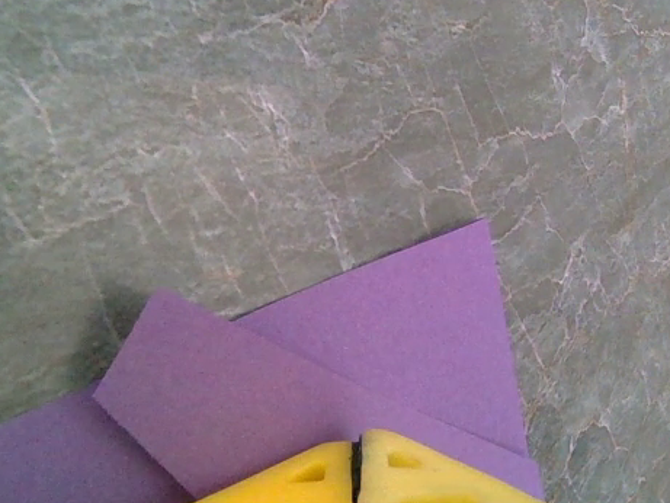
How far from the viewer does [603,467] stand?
0.495ft

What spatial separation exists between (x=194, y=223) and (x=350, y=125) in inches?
1.28

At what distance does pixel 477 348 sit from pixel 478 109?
0.161 feet

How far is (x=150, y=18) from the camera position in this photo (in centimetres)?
7.5

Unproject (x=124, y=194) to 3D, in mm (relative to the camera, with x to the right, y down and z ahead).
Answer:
(-27, -7, 73)

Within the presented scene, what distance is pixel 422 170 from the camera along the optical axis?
0.349 feet

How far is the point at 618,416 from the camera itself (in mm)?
156

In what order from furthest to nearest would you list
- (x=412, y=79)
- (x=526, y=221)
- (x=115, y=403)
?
(x=526, y=221) → (x=412, y=79) → (x=115, y=403)

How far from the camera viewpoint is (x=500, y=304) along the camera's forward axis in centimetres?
12.0

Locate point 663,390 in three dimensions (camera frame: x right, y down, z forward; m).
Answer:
(0.104, 0.044, 0.175)

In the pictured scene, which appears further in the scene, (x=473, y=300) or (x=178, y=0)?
(x=473, y=300)

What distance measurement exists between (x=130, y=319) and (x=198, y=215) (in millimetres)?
16

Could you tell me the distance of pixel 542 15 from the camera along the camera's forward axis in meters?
0.131

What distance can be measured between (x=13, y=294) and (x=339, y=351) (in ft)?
0.158

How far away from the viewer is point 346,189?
0.095 m

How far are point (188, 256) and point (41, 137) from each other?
0.90 inches

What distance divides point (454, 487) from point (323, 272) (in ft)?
0.124

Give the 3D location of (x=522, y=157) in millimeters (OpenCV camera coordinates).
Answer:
(42, -21, 126)

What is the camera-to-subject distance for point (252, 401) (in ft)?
0.272

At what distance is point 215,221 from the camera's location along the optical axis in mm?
81

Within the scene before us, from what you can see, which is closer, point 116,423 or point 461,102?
point 116,423

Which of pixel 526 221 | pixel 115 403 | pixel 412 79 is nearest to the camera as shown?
pixel 115 403

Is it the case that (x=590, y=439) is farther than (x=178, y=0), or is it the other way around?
(x=590, y=439)
